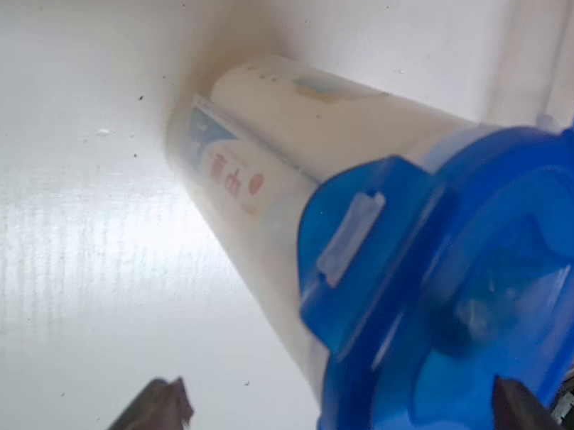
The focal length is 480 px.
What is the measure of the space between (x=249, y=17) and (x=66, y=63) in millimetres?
72

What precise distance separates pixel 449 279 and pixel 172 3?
146mm

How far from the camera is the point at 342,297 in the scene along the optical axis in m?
0.095

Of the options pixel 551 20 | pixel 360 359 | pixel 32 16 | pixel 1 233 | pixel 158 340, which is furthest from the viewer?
pixel 551 20

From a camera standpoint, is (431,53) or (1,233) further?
(431,53)

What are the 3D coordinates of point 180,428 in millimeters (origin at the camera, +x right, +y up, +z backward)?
(-21, -40, -108)

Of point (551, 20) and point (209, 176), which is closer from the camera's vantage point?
point (209, 176)

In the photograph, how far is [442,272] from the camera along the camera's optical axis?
9.1cm

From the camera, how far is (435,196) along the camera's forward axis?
8.9 centimetres

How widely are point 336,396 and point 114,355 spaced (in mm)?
169

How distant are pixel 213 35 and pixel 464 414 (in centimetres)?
15.6

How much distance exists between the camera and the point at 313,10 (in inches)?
8.19

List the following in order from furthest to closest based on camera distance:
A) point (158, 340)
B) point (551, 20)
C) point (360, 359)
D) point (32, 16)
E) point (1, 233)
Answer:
point (551, 20) → point (158, 340) → point (1, 233) → point (32, 16) → point (360, 359)

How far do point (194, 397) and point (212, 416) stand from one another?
0.062 feet

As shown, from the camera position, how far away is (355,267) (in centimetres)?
9.5

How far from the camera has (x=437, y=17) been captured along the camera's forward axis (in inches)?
9.55

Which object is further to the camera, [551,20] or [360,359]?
[551,20]

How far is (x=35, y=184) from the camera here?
189 millimetres

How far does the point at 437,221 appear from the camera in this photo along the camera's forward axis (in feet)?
0.289

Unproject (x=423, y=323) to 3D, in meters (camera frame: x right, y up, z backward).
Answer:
(0.026, -0.019, -0.092)

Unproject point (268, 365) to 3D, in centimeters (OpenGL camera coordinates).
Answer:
(-0.9, -7.7, -28.6)

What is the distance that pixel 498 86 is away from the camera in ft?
0.936

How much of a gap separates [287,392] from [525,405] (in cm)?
23.0
